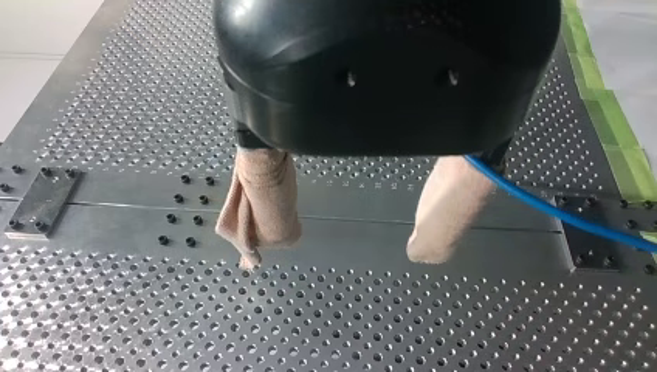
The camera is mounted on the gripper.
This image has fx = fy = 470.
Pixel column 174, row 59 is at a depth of 73 centimetres.
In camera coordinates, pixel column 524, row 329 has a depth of 46 centimetres.
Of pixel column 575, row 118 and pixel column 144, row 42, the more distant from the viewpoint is pixel column 144, row 42.
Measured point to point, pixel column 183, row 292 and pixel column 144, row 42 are 47 centimetres apart.
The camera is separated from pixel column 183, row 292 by 49 centimetres.
